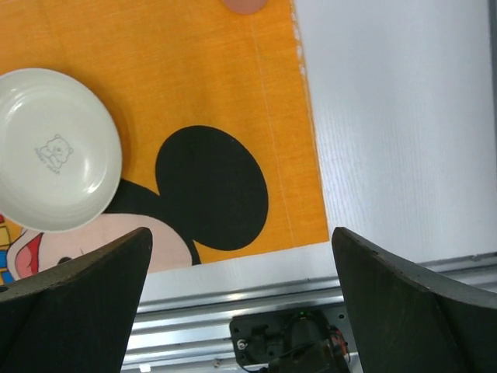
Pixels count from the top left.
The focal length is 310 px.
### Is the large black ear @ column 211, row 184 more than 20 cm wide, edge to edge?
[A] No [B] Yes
A

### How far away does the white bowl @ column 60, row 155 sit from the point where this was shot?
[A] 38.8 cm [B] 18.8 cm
A

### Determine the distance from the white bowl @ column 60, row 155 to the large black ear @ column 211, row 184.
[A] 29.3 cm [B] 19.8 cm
B

